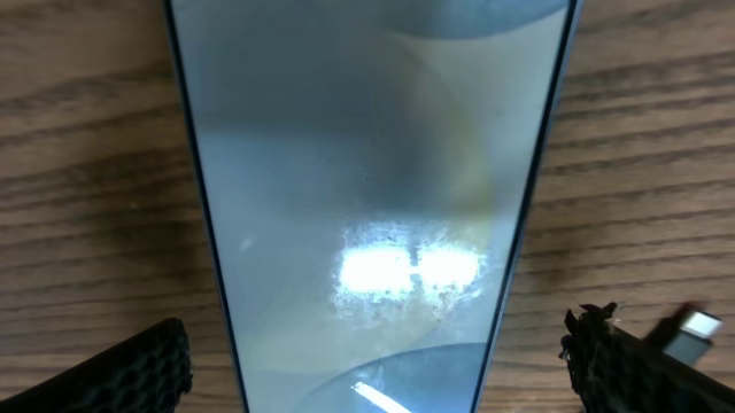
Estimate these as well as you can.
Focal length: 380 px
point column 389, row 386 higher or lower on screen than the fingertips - lower
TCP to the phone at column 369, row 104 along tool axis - 0.6 centimetres
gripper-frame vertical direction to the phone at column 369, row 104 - up
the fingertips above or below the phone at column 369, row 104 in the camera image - below
